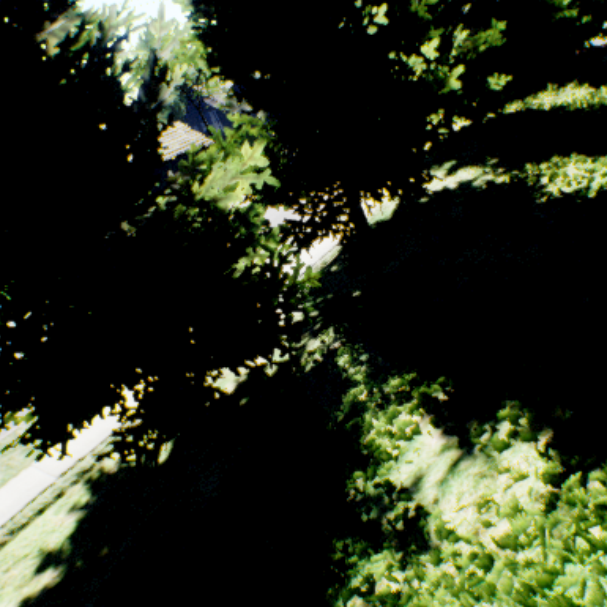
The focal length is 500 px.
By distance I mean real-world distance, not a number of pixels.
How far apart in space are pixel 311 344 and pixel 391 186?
3.55 metres

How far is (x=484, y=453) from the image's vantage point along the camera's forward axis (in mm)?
3313

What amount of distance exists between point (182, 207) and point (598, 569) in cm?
583

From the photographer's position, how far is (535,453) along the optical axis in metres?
3.06

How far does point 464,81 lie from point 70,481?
12.5 meters

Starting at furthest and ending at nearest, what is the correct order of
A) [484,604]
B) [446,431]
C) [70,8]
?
[70,8] → [446,431] → [484,604]

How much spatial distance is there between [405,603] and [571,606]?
0.89m

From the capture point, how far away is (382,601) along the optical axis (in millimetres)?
2970

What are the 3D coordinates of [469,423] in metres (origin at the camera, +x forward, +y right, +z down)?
(3.90, 1.27, 0.90)

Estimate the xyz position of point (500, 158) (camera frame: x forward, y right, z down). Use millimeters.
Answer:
(10559, 4178, -3091)

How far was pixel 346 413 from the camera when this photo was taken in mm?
5067

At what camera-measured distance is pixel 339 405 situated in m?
5.42

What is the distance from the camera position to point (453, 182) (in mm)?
10941

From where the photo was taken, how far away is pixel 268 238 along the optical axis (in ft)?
22.3

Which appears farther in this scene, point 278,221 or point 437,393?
point 278,221

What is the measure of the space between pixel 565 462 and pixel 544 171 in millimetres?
7284

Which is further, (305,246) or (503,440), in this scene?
(305,246)

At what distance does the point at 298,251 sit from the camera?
1031cm

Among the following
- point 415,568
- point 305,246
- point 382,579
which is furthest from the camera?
point 305,246

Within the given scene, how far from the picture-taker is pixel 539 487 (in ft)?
9.31

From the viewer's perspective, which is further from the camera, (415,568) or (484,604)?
(415,568)

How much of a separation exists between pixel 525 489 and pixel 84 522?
5872 mm

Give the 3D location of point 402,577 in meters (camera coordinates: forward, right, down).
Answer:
(3.09, 0.60, 1.63)
